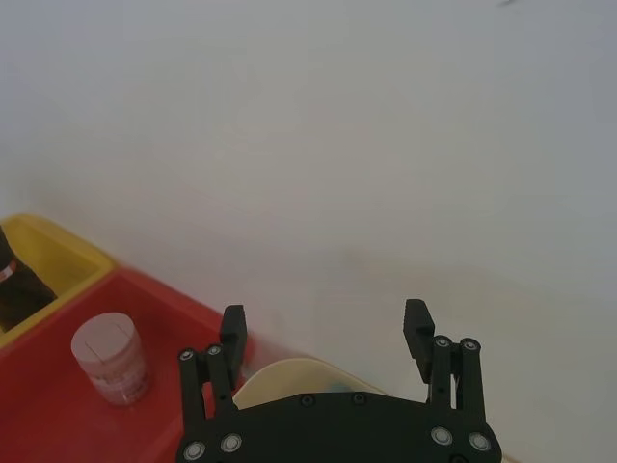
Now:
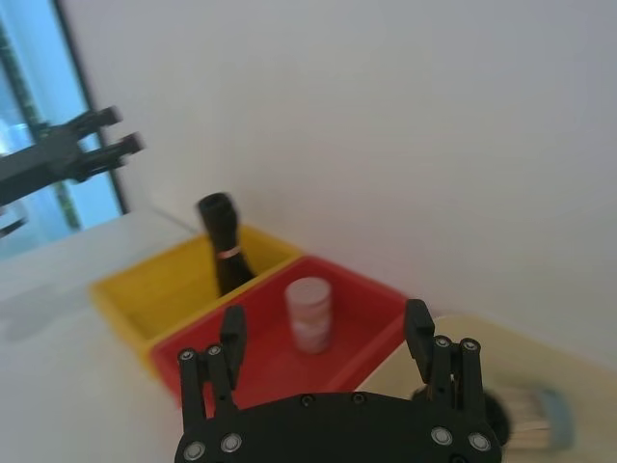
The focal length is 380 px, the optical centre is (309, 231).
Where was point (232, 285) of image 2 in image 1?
[17, 316]
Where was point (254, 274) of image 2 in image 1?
[50, 297]
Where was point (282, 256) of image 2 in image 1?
[88, 268]
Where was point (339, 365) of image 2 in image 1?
[158, 418]
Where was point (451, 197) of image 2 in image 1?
[275, 225]
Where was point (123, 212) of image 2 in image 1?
out of view
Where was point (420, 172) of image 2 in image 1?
[233, 187]
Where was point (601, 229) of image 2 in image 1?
[447, 290]
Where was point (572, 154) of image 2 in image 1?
[416, 197]
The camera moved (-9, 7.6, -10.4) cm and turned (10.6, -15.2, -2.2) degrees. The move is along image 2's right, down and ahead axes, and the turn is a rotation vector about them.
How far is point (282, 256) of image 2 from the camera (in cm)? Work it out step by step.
In image 1: (88, 268)
Lens distortion: small
With the camera's turn undone = (88, 268) rotated by (-10.6, 15.2, 2.2) degrees = (200, 327)
Disparity in x = 200 − 282 = -82 px
Pixels from centre = 200 − 309 = -109 px
Depth = (focal length × move right − pixels from centre × move ahead) ÷ disparity = (380 × (-9) − (-109) × (-10.4)) ÷ (-82) = (-3420 − 1133.6) ÷ (-82) = -4553.6 ÷ (-82) = 55.5 cm
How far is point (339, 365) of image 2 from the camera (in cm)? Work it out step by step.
In image 1: (158, 418)
Lens distortion: small
With the camera's turn undone = (158, 418) rotated by (-10.6, 15.2, 2.2) degrees = (247, 493)
Disparity in y = 493 − 365 = 128 px
Pixels from centre = 493 − 231 = 262 px
Depth = (focal length × move down − pixels from centre × move ahead) ÷ disparity = (380 × 7.6 − 262 × (-10.4)) ÷ 128 = (2888 − (-2724.8)) ÷ 128 = 5612.8 ÷ 128 = 43.9 cm
